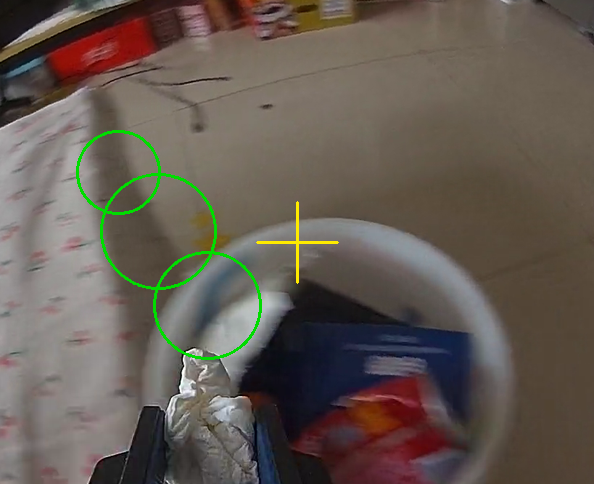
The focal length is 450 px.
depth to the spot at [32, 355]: 218mm
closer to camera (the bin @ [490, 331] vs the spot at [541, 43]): the bin @ [490, 331]
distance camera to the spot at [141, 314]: 242mm
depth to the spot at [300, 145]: 798mm
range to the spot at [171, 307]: 239mm
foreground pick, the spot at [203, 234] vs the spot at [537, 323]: the spot at [537, 323]
